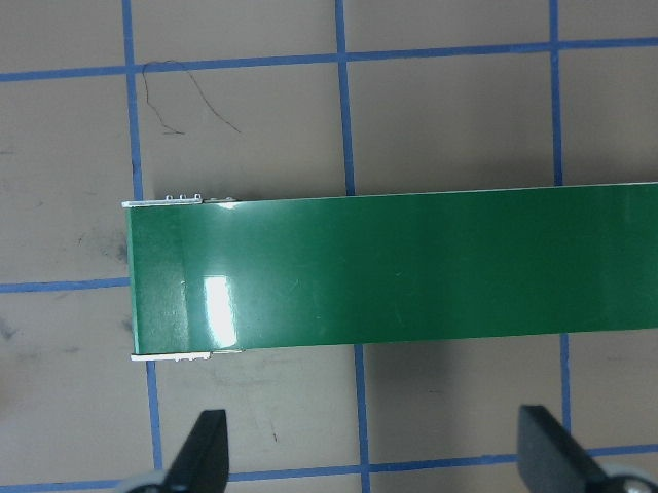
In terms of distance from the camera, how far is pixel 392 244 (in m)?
0.48

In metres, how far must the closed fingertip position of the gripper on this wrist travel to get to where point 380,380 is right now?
0.41

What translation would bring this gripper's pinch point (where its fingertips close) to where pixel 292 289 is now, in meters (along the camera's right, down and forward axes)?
(-0.054, -0.014, 0.324)

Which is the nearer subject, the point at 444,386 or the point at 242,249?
the point at 242,249

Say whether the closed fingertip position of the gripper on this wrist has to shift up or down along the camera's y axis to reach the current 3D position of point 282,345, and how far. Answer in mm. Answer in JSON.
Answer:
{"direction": "down", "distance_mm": 44}

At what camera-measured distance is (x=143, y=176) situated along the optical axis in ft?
1.79

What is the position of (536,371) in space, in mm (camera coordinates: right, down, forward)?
(239, 148, 560)

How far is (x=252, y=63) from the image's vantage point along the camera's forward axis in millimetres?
543

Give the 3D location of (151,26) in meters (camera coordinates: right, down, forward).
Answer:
(-0.207, -0.250, 0.540)

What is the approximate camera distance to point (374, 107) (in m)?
0.55

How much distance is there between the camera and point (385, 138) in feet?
1.80

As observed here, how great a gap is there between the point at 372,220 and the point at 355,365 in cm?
18.2

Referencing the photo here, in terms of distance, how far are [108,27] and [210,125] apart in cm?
16.0

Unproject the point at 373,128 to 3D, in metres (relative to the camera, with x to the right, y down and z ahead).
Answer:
(0.046, -0.135, 0.548)

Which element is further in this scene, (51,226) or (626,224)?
(51,226)

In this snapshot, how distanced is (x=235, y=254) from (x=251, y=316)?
0.216 feet

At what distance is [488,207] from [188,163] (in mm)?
335

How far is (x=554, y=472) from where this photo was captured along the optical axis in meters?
0.12

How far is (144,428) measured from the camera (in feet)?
1.82

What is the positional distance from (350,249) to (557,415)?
327mm

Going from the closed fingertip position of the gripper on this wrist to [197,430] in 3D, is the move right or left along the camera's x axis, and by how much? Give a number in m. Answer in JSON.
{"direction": "left", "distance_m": 0.049}

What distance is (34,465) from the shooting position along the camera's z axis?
555 mm

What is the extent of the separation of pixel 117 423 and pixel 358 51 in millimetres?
514

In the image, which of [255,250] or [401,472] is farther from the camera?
[401,472]

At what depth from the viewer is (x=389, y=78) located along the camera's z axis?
0.55 metres
